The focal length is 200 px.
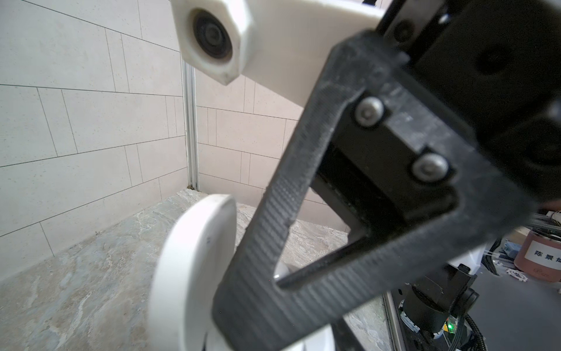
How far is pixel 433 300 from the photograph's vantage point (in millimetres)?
339

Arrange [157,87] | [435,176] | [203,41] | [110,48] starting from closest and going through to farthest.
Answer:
1. [435,176]
2. [203,41]
3. [110,48]
4. [157,87]

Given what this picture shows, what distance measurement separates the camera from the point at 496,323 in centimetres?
40.5

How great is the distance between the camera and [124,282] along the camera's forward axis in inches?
15.87

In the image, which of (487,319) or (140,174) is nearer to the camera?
(487,319)

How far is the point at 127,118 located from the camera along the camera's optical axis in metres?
0.556

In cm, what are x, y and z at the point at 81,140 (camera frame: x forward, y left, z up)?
(47.0, 45.3, 10.5)

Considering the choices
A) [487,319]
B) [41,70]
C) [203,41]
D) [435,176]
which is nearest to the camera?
[435,176]

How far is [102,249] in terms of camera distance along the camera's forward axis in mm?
474

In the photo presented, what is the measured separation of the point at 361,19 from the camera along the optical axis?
0.074 m

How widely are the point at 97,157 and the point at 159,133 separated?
19.7 cm

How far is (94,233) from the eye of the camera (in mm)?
540

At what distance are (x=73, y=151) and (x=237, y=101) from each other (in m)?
0.464

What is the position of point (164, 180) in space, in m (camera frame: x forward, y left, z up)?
(0.727, 0.394, 0.021)

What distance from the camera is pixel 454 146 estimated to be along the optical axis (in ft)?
0.174

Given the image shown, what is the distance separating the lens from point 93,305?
1.167 ft

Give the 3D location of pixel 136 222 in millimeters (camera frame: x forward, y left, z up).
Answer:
(579, 398, -99)

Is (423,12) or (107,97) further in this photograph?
(107,97)

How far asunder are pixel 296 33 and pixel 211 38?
0.039m

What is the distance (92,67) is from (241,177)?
50.3 cm

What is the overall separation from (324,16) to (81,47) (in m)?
0.608

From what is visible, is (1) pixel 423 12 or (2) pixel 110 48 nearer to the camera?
(1) pixel 423 12

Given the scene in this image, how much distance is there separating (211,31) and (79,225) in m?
0.642
